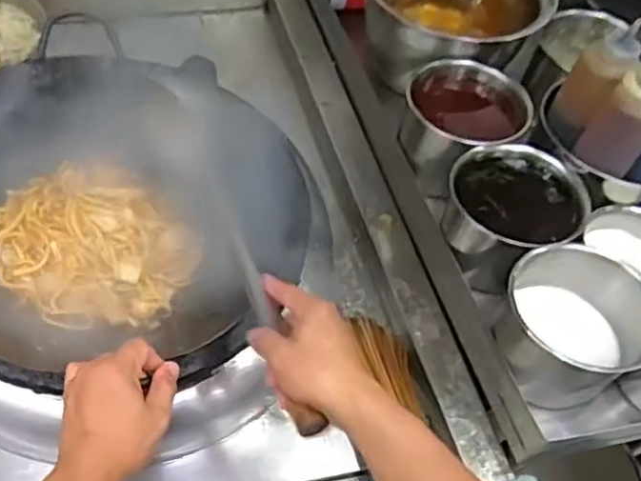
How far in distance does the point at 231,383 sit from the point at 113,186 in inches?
11.63

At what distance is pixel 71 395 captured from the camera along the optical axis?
50.9 centimetres

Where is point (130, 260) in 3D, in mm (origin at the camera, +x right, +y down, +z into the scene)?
(-222, 24, 754)

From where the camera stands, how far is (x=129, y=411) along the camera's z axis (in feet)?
1.621

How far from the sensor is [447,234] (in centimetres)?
87.2

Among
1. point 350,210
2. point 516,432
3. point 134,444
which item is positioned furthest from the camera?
point 350,210

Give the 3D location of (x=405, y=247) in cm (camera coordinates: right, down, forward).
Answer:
(11.0, 1.4, 94.0)

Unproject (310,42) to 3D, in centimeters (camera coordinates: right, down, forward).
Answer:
(-2.6, -32.6, 119.3)

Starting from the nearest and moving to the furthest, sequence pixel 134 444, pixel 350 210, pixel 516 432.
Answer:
1. pixel 134 444
2. pixel 516 432
3. pixel 350 210

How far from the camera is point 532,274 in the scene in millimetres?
855

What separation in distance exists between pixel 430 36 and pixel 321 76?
0.190 m

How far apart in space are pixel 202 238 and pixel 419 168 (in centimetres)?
31.3

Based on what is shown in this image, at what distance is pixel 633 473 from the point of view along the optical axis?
3.425ft

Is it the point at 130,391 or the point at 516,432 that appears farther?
the point at 516,432

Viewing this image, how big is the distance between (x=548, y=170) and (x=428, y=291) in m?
0.198

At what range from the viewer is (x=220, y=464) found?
848 mm

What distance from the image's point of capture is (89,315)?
72.4cm

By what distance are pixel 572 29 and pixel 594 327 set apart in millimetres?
486

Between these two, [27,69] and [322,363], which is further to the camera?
[27,69]

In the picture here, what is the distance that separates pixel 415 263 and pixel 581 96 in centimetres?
26.7

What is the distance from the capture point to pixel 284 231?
2.383ft

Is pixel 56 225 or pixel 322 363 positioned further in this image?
pixel 56 225

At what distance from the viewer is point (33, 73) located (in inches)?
32.06
